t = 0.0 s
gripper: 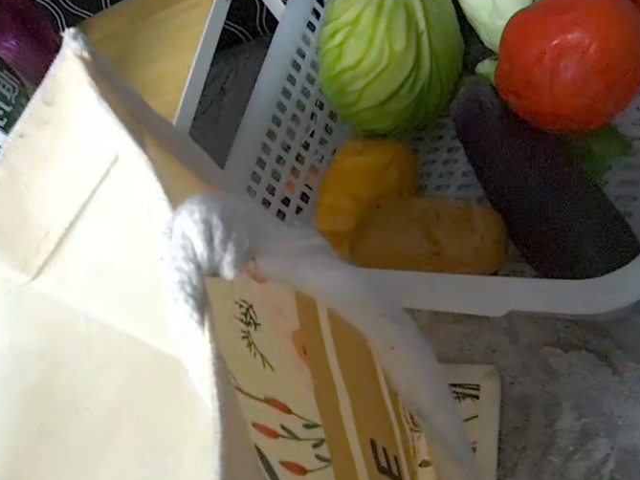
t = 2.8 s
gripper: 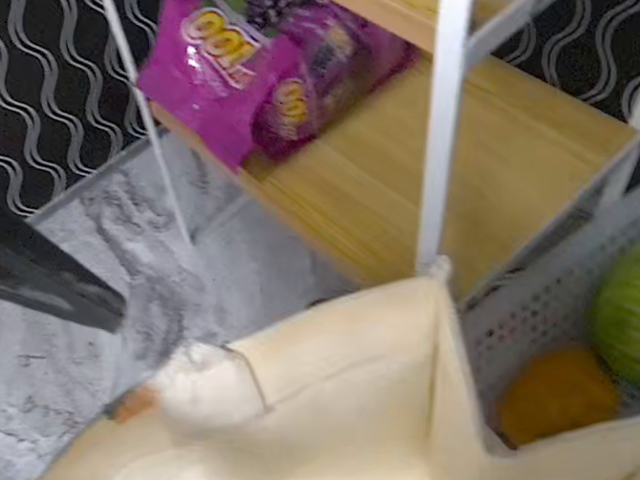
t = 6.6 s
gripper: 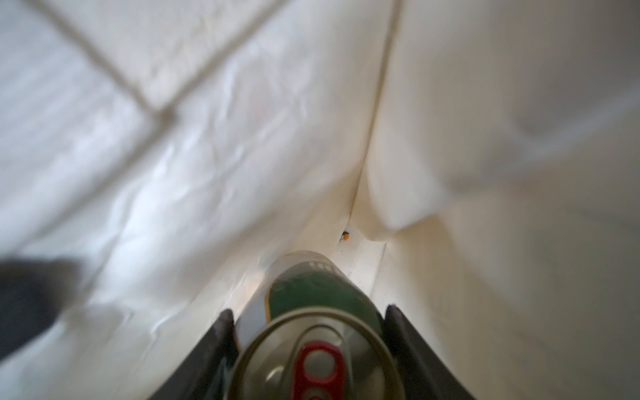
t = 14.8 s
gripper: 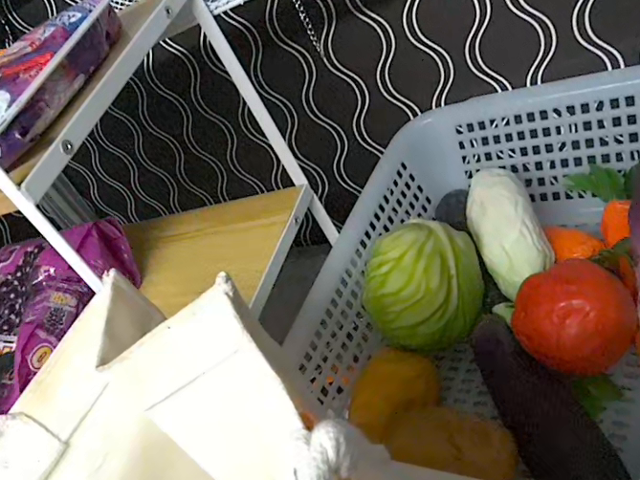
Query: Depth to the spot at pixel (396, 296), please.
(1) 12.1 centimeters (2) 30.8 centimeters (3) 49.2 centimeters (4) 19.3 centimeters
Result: (3)
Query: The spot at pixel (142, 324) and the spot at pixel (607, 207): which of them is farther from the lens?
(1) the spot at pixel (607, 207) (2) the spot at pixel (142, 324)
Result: (1)
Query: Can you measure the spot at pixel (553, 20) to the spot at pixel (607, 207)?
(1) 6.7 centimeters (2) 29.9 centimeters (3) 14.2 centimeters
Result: (3)
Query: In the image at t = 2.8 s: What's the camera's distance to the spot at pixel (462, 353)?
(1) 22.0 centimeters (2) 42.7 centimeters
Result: (1)
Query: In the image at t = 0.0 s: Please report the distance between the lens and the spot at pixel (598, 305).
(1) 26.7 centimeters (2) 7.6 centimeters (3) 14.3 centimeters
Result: (1)
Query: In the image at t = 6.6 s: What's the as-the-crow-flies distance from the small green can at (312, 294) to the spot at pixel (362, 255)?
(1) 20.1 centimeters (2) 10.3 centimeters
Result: (1)
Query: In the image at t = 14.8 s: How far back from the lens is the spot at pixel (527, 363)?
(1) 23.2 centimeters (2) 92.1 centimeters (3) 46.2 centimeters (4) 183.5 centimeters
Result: (3)
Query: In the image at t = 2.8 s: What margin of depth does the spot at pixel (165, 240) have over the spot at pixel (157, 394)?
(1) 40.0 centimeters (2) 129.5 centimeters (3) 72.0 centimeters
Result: (1)
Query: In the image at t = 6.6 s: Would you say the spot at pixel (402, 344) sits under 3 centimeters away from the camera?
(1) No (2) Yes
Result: (1)
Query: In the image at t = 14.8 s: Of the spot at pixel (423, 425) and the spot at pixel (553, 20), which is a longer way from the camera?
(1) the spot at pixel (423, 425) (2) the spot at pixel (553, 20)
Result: (2)
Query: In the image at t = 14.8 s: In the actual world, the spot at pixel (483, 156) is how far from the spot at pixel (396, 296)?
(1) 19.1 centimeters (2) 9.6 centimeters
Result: (1)
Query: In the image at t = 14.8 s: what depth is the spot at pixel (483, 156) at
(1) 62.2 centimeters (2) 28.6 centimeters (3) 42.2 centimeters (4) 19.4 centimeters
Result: (1)
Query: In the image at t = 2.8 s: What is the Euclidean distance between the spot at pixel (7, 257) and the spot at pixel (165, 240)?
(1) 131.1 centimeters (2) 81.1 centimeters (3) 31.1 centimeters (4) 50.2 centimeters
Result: (4)
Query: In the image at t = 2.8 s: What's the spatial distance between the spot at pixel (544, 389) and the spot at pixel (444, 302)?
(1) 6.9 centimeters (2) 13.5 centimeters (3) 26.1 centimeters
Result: (3)
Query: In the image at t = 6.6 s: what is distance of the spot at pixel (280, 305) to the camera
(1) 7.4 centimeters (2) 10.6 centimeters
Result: (1)
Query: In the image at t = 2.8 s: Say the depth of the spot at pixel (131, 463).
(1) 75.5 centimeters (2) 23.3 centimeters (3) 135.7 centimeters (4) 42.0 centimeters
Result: (2)
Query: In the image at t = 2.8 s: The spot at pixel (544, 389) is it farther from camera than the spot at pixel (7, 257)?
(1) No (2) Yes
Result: (2)
